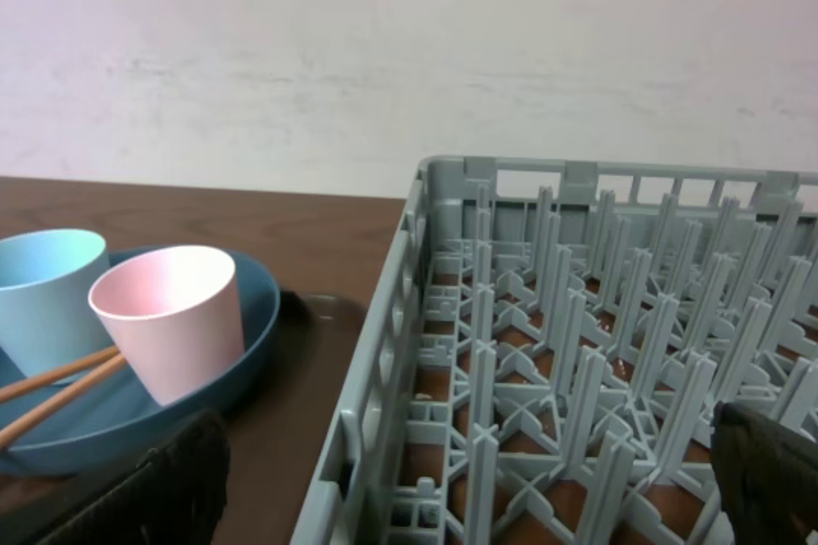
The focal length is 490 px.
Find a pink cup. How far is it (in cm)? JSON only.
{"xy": [196, 323], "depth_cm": 26.5}
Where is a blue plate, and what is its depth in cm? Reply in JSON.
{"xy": [64, 444], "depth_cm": 23.1}
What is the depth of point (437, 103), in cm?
55.0
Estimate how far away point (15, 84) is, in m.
0.577
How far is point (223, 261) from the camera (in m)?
0.299
